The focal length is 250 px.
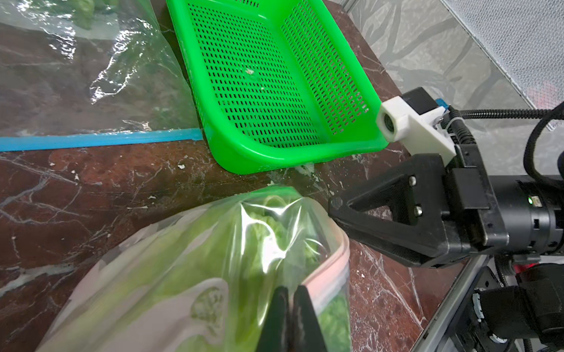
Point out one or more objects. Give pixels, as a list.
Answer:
- pink seal strip [343, 250]

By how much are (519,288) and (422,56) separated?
56.1 centimetres

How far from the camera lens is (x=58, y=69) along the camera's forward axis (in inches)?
10.08

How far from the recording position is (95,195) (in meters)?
0.23

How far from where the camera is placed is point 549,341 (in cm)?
31.2

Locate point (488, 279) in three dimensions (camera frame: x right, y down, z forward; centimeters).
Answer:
(36.7, 17.1, 44.4)

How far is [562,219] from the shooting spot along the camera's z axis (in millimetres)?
162

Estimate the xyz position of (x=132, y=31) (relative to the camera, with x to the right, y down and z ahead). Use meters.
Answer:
(-0.165, -0.151, 0.279)

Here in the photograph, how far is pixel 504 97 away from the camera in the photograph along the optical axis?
553 mm

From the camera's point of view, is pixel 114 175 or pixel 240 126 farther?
pixel 240 126

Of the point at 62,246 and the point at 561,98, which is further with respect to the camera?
the point at 561,98

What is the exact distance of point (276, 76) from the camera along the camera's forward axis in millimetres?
421

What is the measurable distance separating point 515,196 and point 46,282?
1.095 feet

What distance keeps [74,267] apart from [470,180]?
11.33 inches

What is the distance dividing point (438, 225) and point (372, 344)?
19.9 centimetres

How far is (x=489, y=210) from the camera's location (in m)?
0.15

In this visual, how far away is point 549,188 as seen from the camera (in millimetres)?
170

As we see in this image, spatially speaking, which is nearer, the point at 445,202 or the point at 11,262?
the point at 445,202
